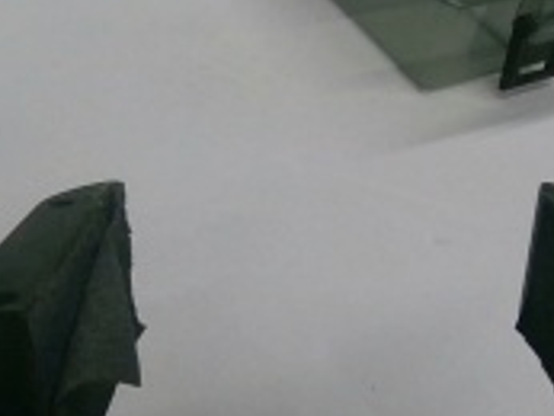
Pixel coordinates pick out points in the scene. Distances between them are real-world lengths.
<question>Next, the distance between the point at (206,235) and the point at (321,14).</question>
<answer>11.2 cm</answer>
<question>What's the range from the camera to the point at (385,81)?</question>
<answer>22.9 cm</answer>
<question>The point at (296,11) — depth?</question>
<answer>25.2 cm</answer>
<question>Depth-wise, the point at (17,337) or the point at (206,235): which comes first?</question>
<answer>The point at (17,337)</answer>
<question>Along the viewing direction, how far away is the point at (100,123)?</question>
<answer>20.1 cm</answer>
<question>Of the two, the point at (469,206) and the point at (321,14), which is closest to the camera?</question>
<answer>The point at (469,206)</answer>
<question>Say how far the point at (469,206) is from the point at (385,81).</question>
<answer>5.7 cm</answer>
